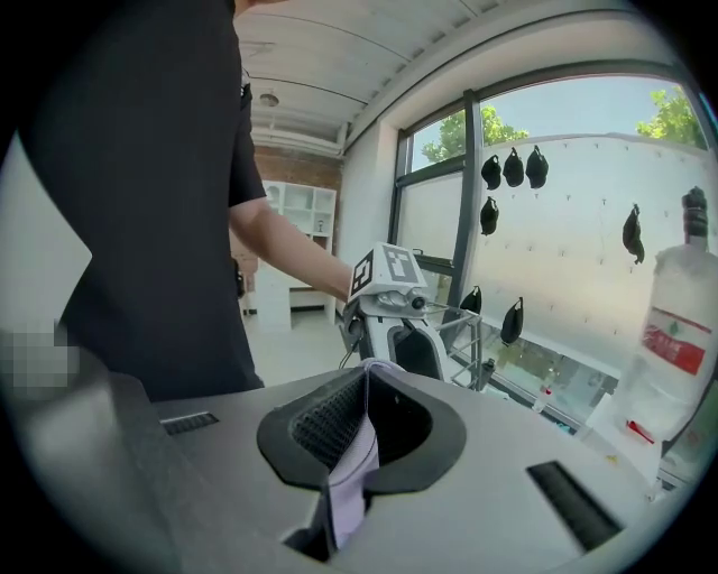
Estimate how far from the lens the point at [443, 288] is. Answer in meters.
~1.36 m

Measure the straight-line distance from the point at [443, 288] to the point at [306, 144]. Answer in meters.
~2.51 m

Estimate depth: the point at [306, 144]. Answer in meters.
~1.84 m

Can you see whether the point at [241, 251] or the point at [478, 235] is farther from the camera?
The point at [241, 251]

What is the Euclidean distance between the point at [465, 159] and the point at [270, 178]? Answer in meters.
~2.46 m

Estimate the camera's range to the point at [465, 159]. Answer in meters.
~0.97 m

